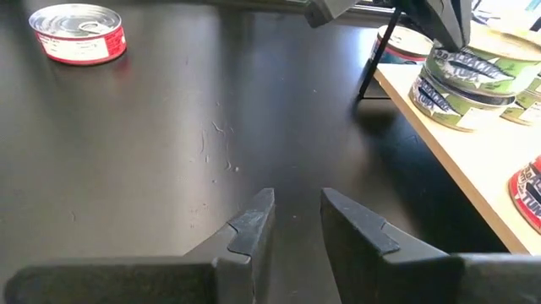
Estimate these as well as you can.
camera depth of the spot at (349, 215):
0.08 m.
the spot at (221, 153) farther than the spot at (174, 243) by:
0.06 m.
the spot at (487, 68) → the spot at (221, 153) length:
0.23 m.
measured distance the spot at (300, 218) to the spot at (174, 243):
0.09 m.
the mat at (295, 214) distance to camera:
0.22 m.
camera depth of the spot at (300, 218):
0.22 m.
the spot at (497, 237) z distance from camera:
0.24 m.
